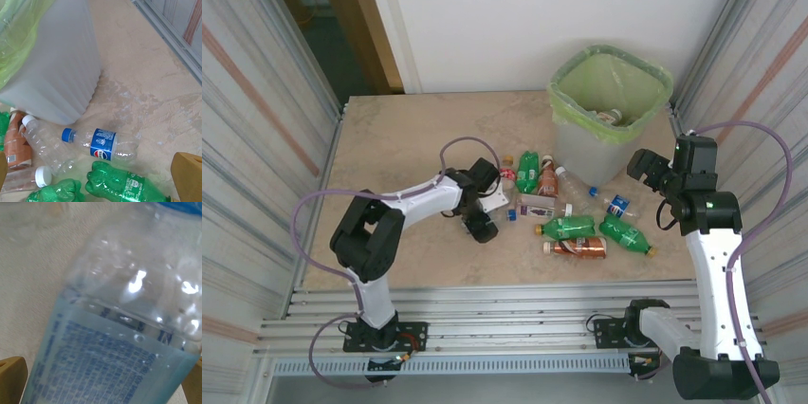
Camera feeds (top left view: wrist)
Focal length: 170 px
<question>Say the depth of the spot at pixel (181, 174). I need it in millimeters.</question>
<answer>88</answer>
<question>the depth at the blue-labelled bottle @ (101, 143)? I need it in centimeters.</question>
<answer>31.8</answer>
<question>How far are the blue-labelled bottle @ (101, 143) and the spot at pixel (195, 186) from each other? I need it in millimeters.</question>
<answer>247</answer>
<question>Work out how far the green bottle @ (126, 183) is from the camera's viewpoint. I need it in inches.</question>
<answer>11.3</answer>
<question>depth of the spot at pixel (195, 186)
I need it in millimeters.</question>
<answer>78</answer>
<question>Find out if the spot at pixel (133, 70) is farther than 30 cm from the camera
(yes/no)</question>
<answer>yes</answer>
